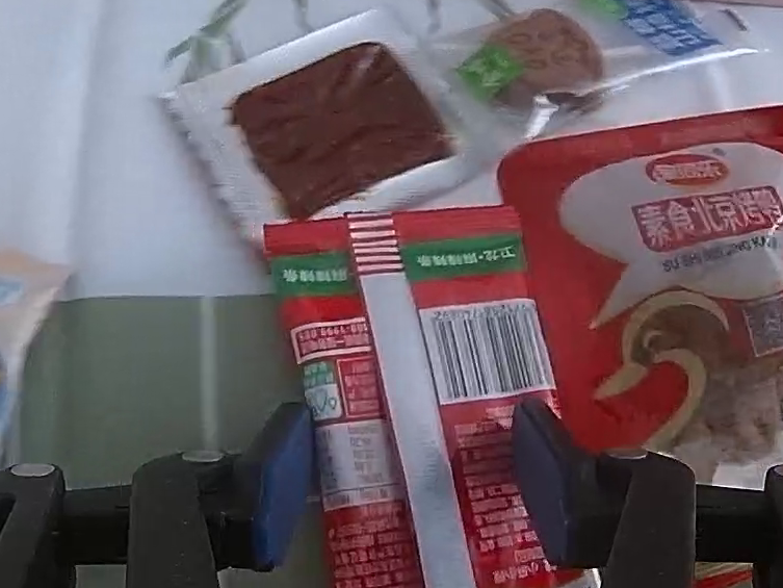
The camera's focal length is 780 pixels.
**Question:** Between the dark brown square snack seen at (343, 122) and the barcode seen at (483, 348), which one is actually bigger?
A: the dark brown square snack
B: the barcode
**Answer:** A

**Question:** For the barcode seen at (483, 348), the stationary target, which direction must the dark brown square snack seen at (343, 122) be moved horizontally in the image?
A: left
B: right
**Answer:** B

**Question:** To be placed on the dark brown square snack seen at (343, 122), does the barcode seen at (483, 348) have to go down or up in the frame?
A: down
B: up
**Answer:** B

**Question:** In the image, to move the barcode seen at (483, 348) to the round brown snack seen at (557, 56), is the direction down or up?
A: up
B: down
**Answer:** A

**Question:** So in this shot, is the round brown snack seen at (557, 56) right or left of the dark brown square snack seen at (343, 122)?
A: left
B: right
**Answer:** B

